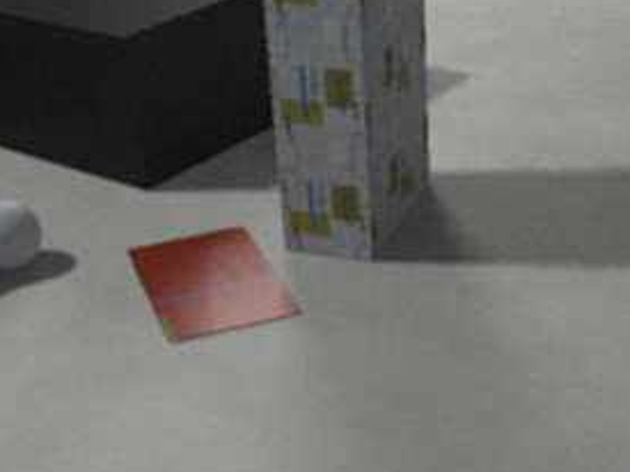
Input: The spot at (534, 450) vs the card near (209, 285): is the first one nearer the camera? (yes/no)
Output: yes
Input: In terms of distance from the camera, does the spot at (626, 239) exceed the spot at (200, 156)? (yes/no)
Output: no
Input: Where along the depth axis is the spot at (351, 12), counting from the camera? Roughly is fine.
Output: around 496 mm
Input: Tell me how far into the scene the box near (113, 53) sits, measured from the camera. Roughly is fine.
Output: around 599 mm
Input: Could you work out the distance between the spot at (534, 450) and the box near (113, 53)? Roughly is fine.
Output: around 290 mm
